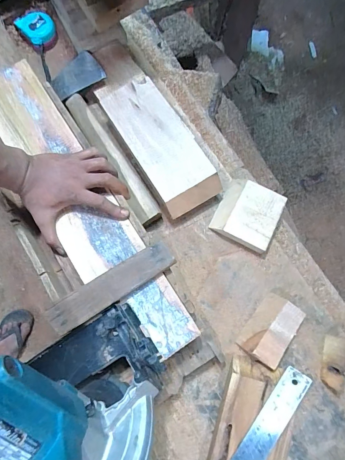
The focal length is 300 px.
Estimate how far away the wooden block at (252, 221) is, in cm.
53.8
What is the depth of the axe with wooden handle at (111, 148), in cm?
56.2
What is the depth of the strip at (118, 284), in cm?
42.4
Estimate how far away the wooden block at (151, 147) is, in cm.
55.6
